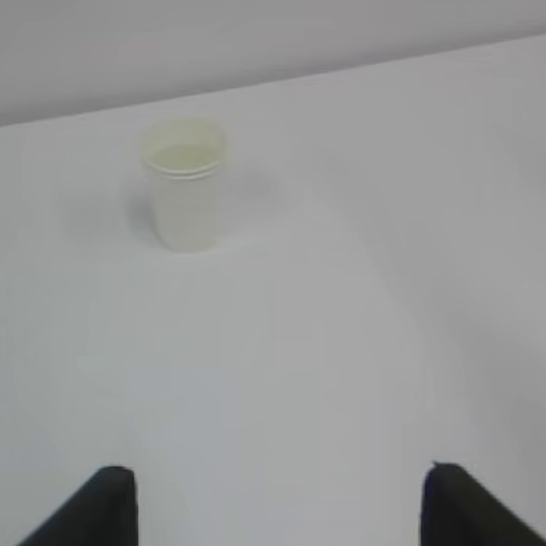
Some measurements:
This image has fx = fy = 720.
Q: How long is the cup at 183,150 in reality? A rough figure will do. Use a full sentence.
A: Measured along its longest side, the cup at 183,150 is about 0.10 m.
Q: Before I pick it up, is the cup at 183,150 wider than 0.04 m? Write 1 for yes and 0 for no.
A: 1
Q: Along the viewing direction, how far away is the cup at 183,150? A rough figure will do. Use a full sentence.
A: In camera coordinates, the cup at 183,150 has a depth of 0.55 m.
